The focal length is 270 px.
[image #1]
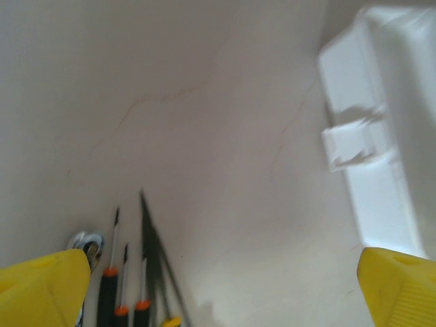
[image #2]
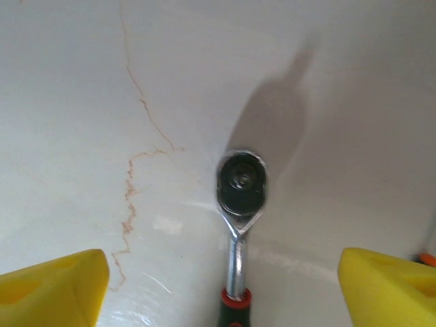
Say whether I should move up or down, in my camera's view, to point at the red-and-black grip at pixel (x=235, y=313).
Shift down, then it points at the red-and-black grip at pixel (x=235, y=313).
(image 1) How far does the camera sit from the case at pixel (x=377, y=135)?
It's 10.7 inches away.
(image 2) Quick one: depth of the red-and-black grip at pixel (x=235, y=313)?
I'd estimate 5.8 inches.
